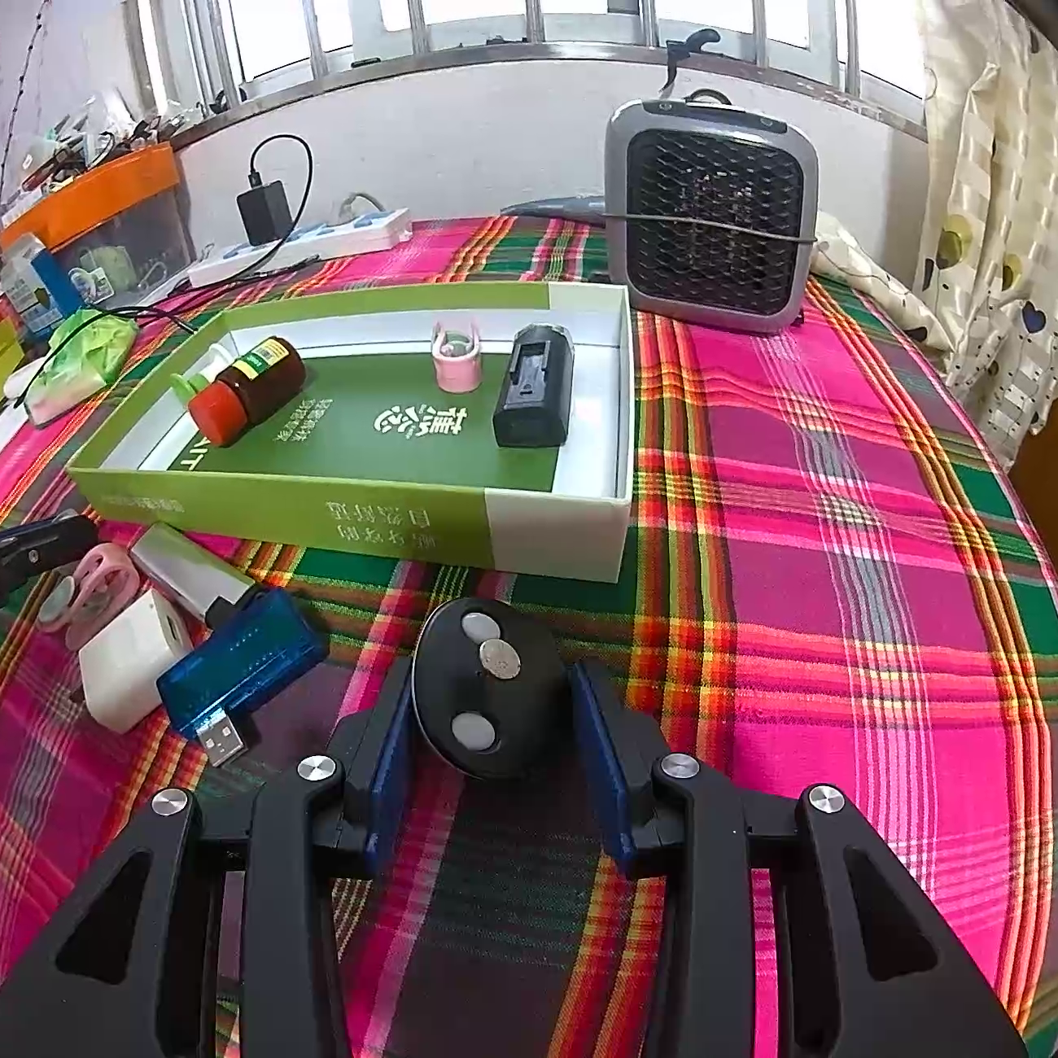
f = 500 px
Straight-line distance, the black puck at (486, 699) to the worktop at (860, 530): 15.0 cm.
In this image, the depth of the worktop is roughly 14.9 cm.
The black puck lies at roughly 10.6 cm from the camera.
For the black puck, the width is 3.7 cm.
